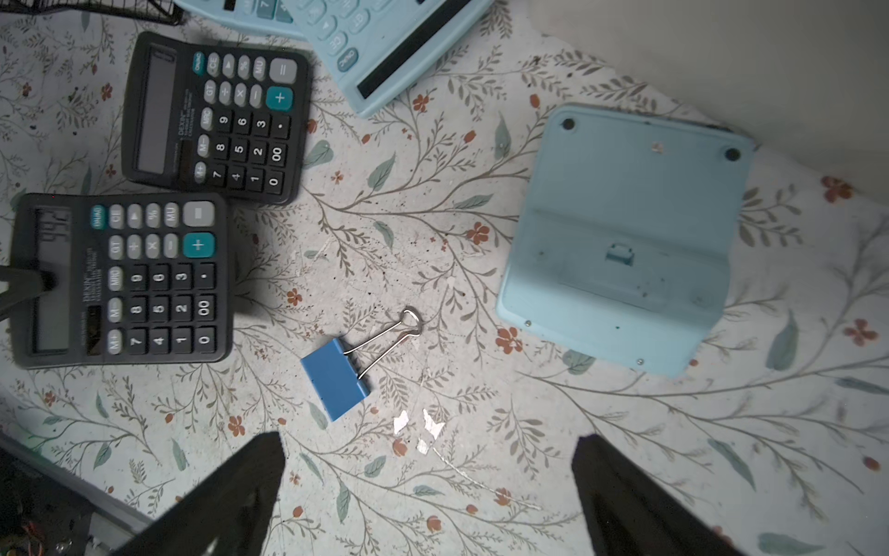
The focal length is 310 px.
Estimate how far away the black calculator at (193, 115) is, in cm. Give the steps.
Physical size ≈ 15.2 cm
Opposite edges: (124, 106), (305, 131)
Size in the image = √((305 − 124)² + (131 − 106)²) = 183 px
Depth = focal length × physical size ÷ size in the image = 310 × 15.2 ÷ 183 = 25.7 cm
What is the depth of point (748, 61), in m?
0.137
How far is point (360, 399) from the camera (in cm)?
24.5
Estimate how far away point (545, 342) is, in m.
0.222
